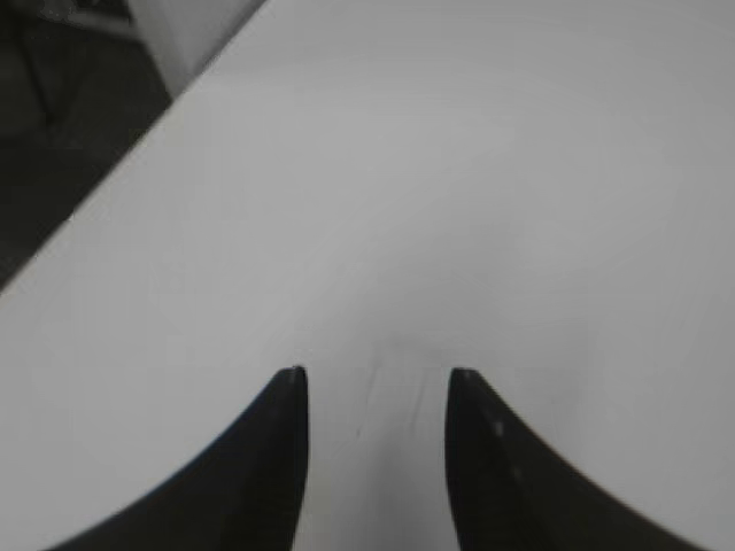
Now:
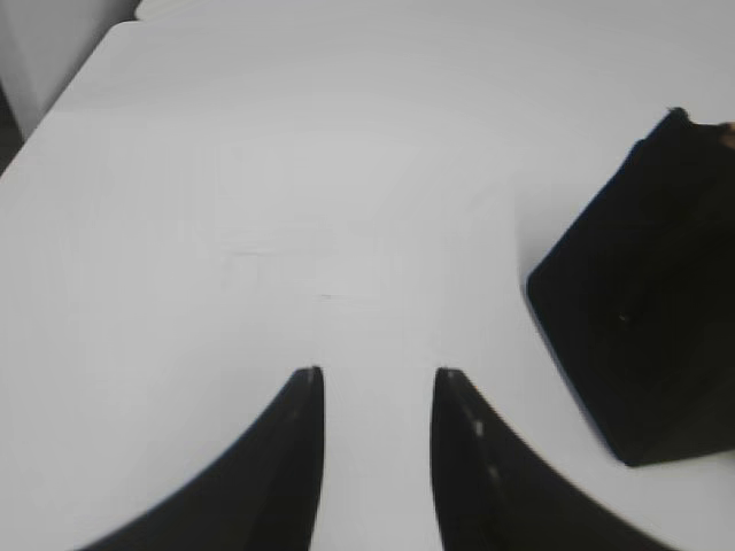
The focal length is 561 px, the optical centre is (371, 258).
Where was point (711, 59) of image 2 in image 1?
out of view
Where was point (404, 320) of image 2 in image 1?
out of view
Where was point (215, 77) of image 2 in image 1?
out of view
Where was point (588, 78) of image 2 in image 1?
out of view
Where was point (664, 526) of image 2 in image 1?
out of view
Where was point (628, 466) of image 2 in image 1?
out of view
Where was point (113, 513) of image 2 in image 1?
out of view
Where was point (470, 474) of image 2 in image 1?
on the gripper
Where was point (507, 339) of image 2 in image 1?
out of view
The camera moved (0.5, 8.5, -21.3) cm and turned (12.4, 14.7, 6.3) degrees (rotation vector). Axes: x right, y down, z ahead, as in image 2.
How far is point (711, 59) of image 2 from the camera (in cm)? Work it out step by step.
Match in image 1: out of view, so can't triangulate
Depth ≈ 63.6 cm
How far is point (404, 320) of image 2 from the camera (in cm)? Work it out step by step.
Match in image 1: out of view, so can't triangulate
Depth ≈ 35.6 cm
